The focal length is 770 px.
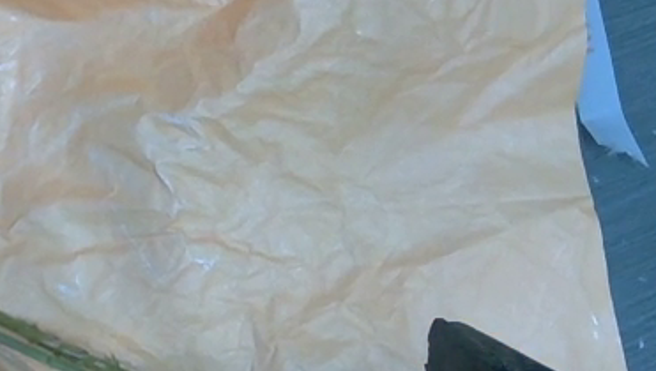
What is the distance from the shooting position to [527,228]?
0.396 meters

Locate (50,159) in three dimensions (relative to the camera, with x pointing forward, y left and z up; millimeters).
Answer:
(338, 128, 12)

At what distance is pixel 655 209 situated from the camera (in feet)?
1.398

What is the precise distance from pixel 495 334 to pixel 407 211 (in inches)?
2.96

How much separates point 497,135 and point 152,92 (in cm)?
17.1

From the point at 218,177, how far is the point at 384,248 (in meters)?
0.089

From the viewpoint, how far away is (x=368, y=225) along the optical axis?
0.374 metres

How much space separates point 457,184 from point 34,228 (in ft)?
0.668

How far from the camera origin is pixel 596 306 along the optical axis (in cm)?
40.1

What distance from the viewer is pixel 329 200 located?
0.369 metres

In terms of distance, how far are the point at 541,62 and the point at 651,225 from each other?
0.109 m

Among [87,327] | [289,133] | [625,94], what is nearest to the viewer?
[87,327]

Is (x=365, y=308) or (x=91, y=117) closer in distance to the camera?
(x=91, y=117)

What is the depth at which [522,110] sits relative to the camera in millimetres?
395

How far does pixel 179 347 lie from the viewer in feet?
1.120

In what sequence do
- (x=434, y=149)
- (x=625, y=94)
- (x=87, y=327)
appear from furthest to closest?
(x=625, y=94), (x=434, y=149), (x=87, y=327)

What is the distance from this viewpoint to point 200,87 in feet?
1.107

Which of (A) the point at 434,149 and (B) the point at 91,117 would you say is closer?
(B) the point at 91,117

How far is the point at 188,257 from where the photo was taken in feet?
1.135

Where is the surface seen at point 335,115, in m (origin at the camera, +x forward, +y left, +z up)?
(0.360, -0.002, 0.032)

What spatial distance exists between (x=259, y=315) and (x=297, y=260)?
32 mm

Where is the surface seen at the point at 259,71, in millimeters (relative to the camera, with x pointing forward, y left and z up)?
(337, 31, 50)
